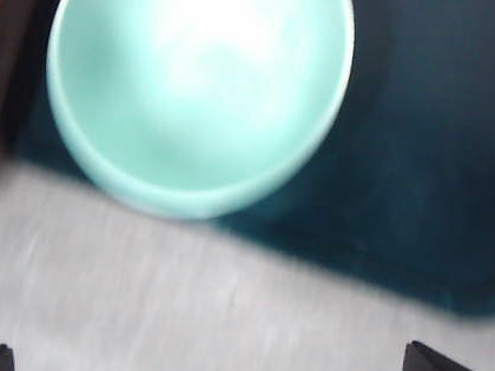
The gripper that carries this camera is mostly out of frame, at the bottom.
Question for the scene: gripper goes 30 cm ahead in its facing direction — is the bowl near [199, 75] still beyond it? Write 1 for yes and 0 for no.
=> 0
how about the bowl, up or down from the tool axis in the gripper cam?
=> Up, as the camera sees it.
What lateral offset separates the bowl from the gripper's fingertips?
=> 0.5 cm to the left or so.
